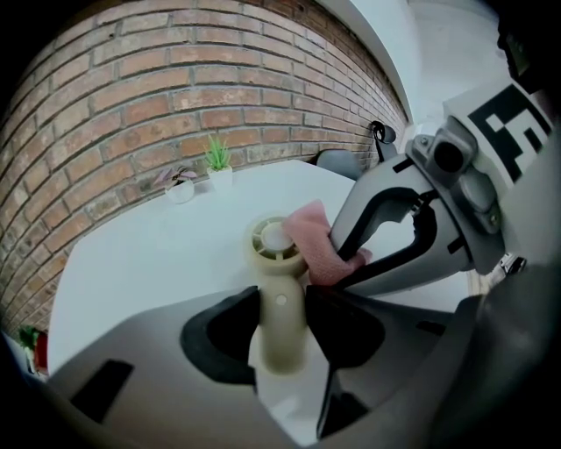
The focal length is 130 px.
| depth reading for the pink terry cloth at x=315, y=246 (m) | 0.096 |
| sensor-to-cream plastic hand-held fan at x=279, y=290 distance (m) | 0.096 |
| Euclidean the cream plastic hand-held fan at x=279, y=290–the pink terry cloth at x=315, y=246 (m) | 0.044 |
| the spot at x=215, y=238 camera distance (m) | 0.175 |
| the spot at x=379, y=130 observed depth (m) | 0.697 |
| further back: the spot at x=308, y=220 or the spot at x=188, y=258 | spot at x=188, y=258 |
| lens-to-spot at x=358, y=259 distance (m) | 0.094 |
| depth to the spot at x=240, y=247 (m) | 0.165 |
